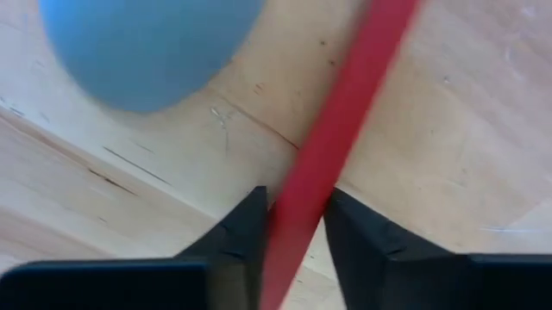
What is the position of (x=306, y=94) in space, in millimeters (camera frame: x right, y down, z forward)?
(10, -20, 92)

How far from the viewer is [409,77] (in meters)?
0.091

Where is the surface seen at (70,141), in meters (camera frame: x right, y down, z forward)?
(-0.072, -0.005, 0.099)

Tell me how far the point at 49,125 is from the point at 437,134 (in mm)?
137

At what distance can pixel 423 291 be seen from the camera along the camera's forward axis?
0.050 m

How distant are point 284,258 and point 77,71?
91 mm

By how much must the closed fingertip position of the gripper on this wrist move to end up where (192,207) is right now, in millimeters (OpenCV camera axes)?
(-43, 3, 2)

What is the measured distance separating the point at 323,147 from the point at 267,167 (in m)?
0.024

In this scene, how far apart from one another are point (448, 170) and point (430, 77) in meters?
0.040

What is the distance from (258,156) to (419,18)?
6.8 cm

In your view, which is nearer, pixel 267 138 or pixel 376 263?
pixel 376 263

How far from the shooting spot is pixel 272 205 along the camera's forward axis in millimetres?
102

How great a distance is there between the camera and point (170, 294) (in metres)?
0.035

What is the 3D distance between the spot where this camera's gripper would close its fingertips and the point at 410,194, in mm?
44

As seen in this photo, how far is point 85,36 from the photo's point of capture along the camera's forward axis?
3.18 inches

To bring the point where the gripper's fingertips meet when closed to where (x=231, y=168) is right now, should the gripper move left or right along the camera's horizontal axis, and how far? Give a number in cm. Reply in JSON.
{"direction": "left", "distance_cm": 2.7}

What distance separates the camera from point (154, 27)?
0.264ft

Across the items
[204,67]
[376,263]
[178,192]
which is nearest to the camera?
[376,263]

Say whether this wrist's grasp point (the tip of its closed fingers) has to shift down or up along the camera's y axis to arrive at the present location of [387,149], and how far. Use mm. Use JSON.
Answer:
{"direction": "up", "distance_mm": 20}

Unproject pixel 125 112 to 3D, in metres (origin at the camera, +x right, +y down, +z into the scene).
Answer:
(-0.051, -0.014, 0.095)

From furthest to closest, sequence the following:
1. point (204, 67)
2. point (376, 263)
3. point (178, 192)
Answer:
point (178, 192) → point (204, 67) → point (376, 263)

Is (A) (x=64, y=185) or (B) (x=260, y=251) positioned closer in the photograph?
(B) (x=260, y=251)

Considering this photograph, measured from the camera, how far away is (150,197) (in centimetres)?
10.9

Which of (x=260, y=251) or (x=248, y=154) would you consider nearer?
(x=260, y=251)

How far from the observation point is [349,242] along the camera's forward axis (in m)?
0.081

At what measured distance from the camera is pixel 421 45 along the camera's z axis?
88mm

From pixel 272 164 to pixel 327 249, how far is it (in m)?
0.047
